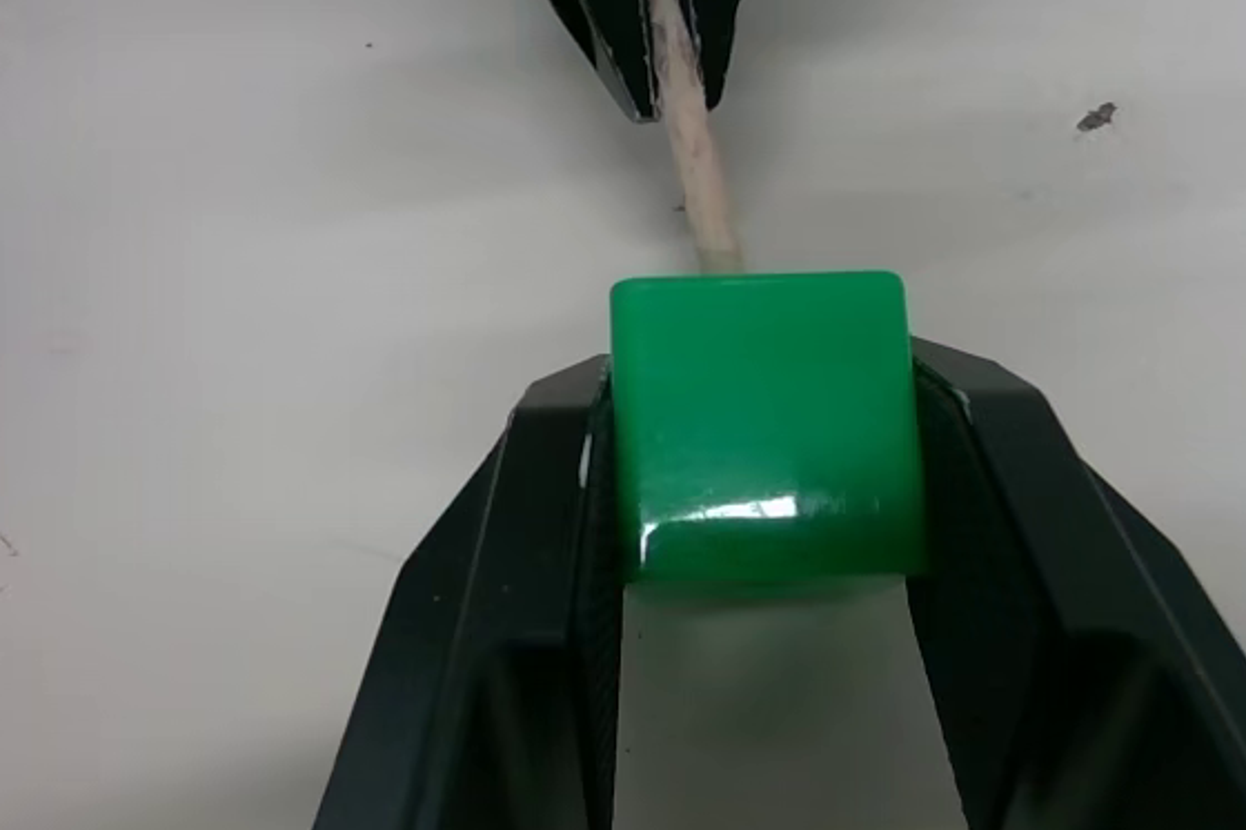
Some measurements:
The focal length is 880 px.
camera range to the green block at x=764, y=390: 79 millimeters.
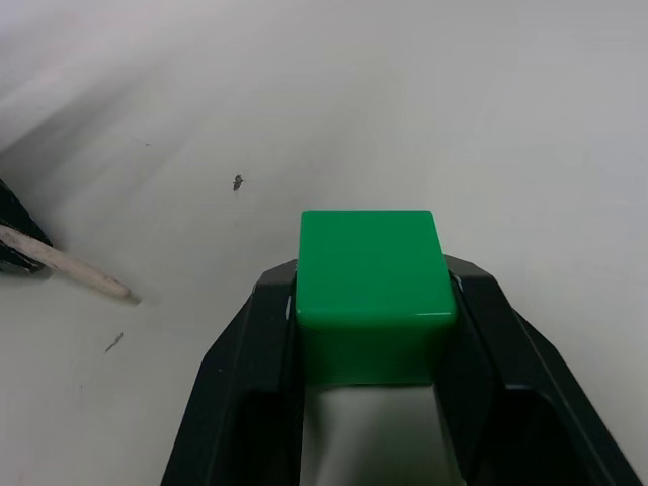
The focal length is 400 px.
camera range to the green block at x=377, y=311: 68 millimeters.
